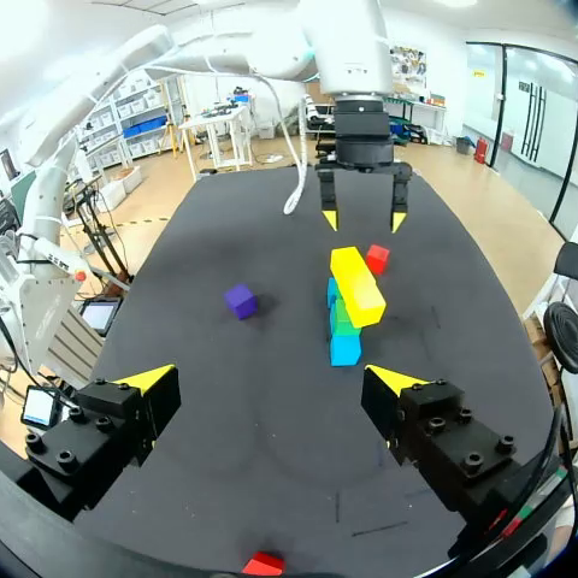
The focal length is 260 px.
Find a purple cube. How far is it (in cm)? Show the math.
Location: (239, 298)
Opposite edges: (231, 289), (252, 313)
Size in the image = sqrt((252 - 231)**2 + (313 - 289)**2) = 32 px
True size ~ 4.4 cm
Distance = focal length * true size / size in the image = 260 * 4.4 / 32 = 35.8 cm
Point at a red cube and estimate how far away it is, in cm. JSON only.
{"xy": [377, 255], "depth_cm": 37.2}
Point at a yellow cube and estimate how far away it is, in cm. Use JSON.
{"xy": [357, 283], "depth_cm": 25.3}
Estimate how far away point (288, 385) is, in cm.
27.3
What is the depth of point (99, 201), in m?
2.294
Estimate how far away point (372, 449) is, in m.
0.209
